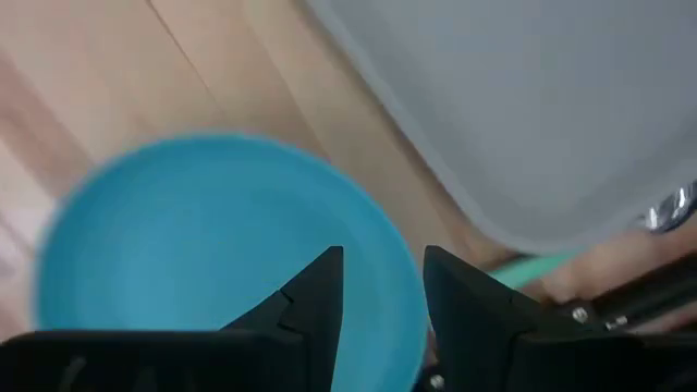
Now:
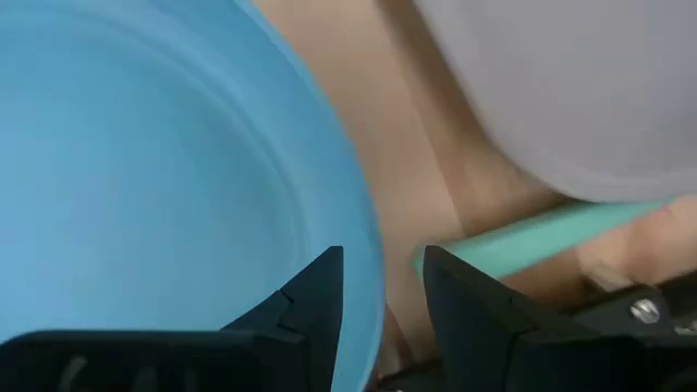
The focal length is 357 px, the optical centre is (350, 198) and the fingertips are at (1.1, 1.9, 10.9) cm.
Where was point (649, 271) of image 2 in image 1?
[590, 292]
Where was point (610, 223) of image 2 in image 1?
[554, 265]
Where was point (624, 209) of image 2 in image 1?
[561, 256]
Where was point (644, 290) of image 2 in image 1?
[580, 301]
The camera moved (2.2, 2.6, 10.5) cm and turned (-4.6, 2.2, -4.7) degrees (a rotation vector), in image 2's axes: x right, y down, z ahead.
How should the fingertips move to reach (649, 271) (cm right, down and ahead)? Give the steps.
In image 1: (590, 292)
Lens distortion: small
With the camera's turn undone = (590, 292) rotated by (4.6, -2.2, 4.7) degrees = (559, 278)
Disparity in x = 559 − 649 = -90 px
Pixels from centre = 559 − 350 = 209 px
Depth = (focal length × move right − pixels from centre × move ahead) ÷ disparity = (357 × 2.2 − 209 × 10.5) ÷ (-90) = (785.4 − 2194.5) ÷ (-90) = -1409.1 ÷ (-90) = 15.7 cm
Right of the camera = (x − centre x) × depth ÷ focal length = (649 − 350) × 15.7 ÷ 357 = 13.1 cm
Down from the camera = (y − centre y) × depth ÷ focal length = (271 − 198) × 15.7 ÷ 357 = 3.2 cm
From the fingertips = (right, down, depth) − fingertips = (13.1, 3.2, 15.7) − (1.1, 1.9, 10.9) = (12.0, 1.3, 4.8) cm
Between the fingers? no
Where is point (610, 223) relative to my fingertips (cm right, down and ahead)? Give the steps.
In image 1: (554, 265)
Lens distortion: small
With the camera's turn undone = (554, 265) rotated by (4.6, -2.2, 4.7) degrees = (529, 250)
Disparity in x = 529 − 610 = -81 px
Pixels from centre = 529 − 350 = 179 px
Depth = (focal length × move right − pixels from centre × move ahead) ÷ disparity = (357 × 2.2 − 179 × 10.5) ÷ (-81) = (785.4 − 1879.5) ÷ (-81) = -1094.1 ÷ (-81) = 13.5 cm
Right of the camera = (x − centre x) × depth ÷ focal length = (610 − 350) × 13.5 ÷ 357 = 9.8 cm
Down from the camera = (y − centre y) × depth ÷ focal length = (223 − 198) × 13.5 ÷ 357 = 0.9 cm
From the fingertips = (right, down, depth) − fingertips = (9.8, 0.9, 13.5) − (1.1, 1.9, 10.9) = (8.7, -1.0, 2.6) cm
Between the fingers? no
